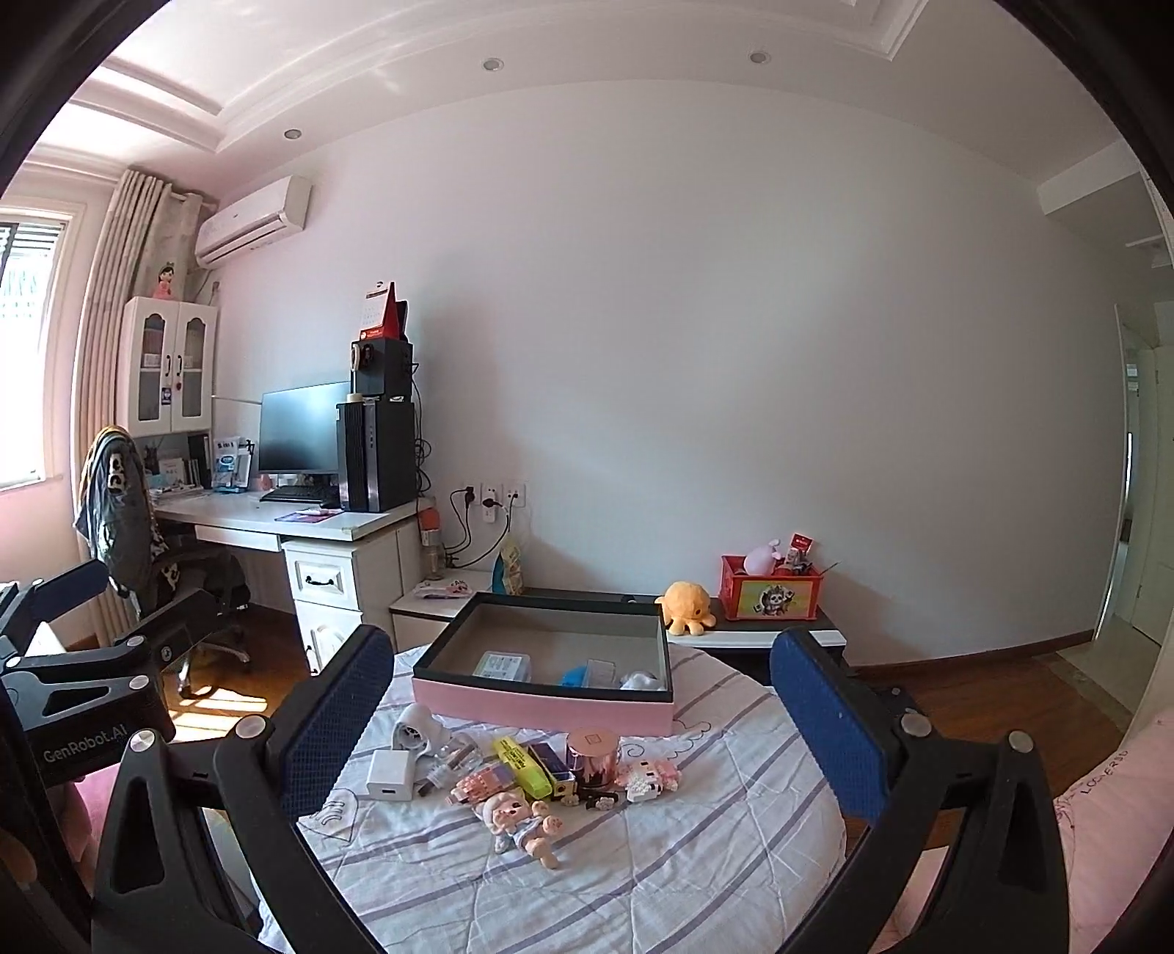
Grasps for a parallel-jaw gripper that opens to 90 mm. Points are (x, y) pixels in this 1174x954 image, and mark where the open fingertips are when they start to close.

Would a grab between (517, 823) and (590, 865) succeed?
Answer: No

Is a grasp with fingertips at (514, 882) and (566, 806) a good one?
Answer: Yes

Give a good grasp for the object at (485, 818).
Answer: [[525, 884], [558, 804]]

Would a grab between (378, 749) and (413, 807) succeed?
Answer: Yes

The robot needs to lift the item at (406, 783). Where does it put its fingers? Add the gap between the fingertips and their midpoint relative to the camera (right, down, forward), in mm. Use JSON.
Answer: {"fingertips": [[369, 752], [421, 804]], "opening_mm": 89, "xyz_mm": [-166, 245, 327]}

